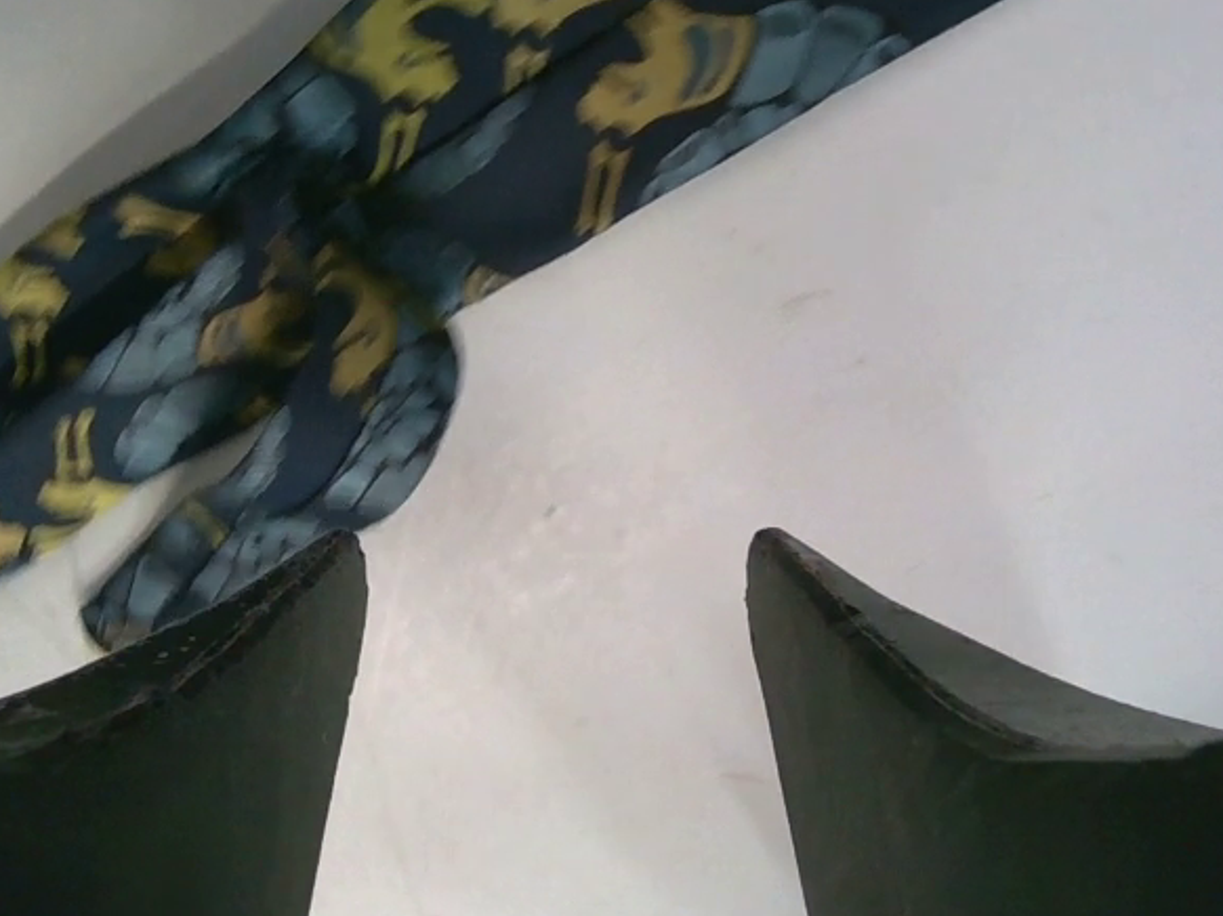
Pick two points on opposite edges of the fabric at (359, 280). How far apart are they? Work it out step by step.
Physical span: about 7.1 cm
Edge pixels: (233, 116), (453, 403)
Span in the image = sqrt((453 - 233)^2 + (403 - 116)^2) = 362 px
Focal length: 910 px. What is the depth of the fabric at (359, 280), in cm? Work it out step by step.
Depth = focal length * physical span / span in the image = 910 * 7.1 / 362 = 17.8 cm
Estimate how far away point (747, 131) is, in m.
0.184
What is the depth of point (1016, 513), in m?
0.230
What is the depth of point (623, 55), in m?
0.177
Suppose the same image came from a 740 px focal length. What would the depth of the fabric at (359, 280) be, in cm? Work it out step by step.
Depth = focal length * physical span / span in the image = 740 * 7.1 / 362 = 14.5 cm
